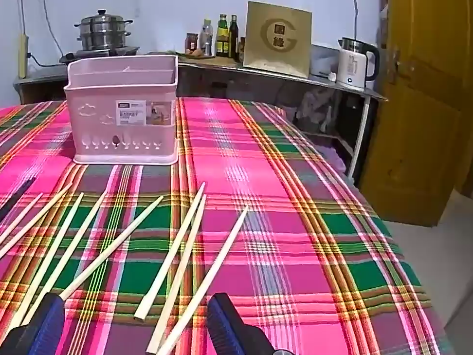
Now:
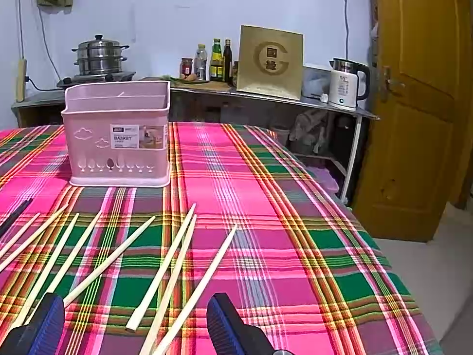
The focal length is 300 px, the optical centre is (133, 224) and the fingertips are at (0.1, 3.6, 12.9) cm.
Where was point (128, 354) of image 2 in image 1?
[137, 345]
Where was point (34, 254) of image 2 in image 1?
[37, 237]
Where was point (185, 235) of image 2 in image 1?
[194, 216]
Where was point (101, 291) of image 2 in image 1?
[108, 276]
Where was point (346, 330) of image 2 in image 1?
[359, 322]
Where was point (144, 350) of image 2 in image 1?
[154, 341]
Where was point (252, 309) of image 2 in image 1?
[264, 298]
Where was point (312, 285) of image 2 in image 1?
[325, 272]
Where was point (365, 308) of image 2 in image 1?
[378, 299]
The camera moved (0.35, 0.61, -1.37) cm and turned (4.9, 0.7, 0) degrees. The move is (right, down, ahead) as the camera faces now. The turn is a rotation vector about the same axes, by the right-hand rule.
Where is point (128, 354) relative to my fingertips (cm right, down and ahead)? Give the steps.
In image 1: (137, 345)
Lens distortion: too large to triangulate
Depth ~ 19.6 cm
Right of the camera ~ -0.3 cm
Down from the camera ~ 9.1 cm
Offset = (right, down, depth) - fingertips = (-0.3, 9.1, 19.6) - (0.1, 3.6, 12.9) = (-0.4, 5.5, 6.7) cm
Is that point where the fingertips would close? no
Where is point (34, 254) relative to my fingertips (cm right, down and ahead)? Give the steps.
In image 1: (37, 237)
Lens distortion: small
Without the rotation = (37, 237) rotated by (-4.9, -0.7, 0) degrees = (32, 263)
Parallax in y = 263 - 254 = 9 px, too small to triangulate
Depth ~ 29.8 cm
Right of the camera ~ -10.3 cm
Down from the camera ~ 3.1 cm
Offset = (right, down, depth) - fingertips = (-10.3, 3.1, 29.8) - (0.1, 3.6, 12.9) = (-10.4, -0.5, 16.9) cm
Is that point where the fingertips would close? no
